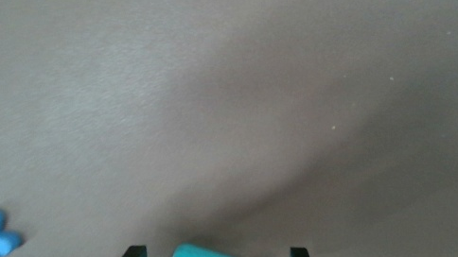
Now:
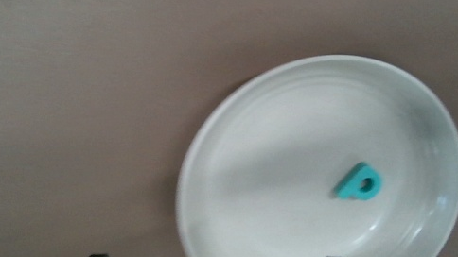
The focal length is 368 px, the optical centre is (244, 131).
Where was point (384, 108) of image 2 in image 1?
out of view
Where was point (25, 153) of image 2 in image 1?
[440, 13]
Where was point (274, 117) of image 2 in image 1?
out of view
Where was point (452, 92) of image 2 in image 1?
out of view
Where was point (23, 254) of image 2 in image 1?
[455, 180]
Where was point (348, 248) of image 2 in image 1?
out of view
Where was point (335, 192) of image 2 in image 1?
out of view
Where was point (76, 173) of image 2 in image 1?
out of view
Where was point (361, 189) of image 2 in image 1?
out of view
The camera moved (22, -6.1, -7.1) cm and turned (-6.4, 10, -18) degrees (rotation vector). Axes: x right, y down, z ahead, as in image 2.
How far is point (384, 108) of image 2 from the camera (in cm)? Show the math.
In image 1: out of view, so can't triangulate
Estimated depth ≈ 25.1 cm
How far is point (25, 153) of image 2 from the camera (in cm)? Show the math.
In image 1: (440, 13)
Lens distortion: small
Corrected for the turn = (440, 13) rotated by (6.4, -10, 18) degrees = (400, 33)
Parallax in x = 400 − 25 = 375 px
Pixels from centre = 400 − 244 = 156 px
Depth = (focal length × move right − pixels from centre × move ahead) ÷ parallax = (368 × 22 − 156 × (-7.1)) ÷ 375 = (8096 − (-1107.6)) ÷ 375 = 9203.6 ÷ 375 = 24.5 cm
